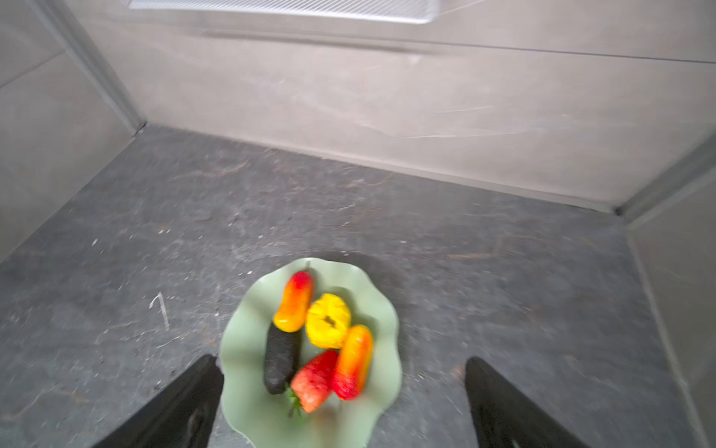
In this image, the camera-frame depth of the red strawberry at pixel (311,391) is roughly 30.5 cm.
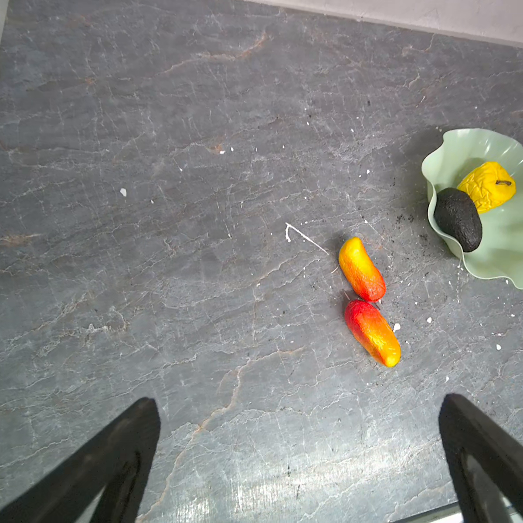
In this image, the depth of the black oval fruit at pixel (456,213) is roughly 40.4 cm.
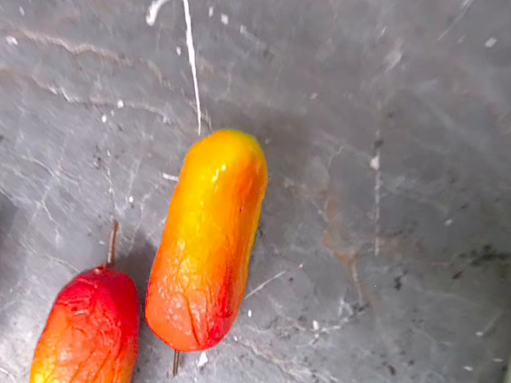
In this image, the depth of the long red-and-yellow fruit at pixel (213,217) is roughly 18.0 cm.
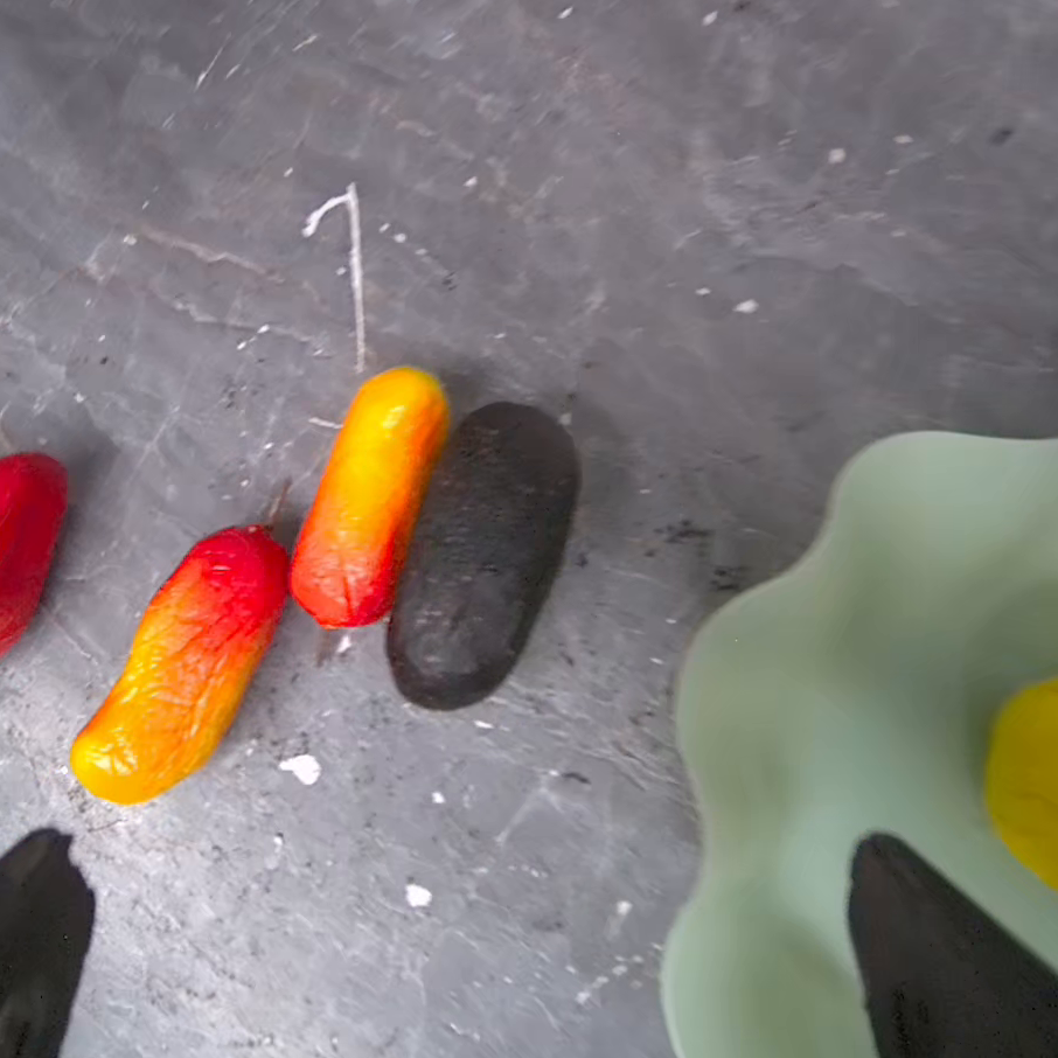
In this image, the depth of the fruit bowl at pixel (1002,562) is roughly 23.8 cm.
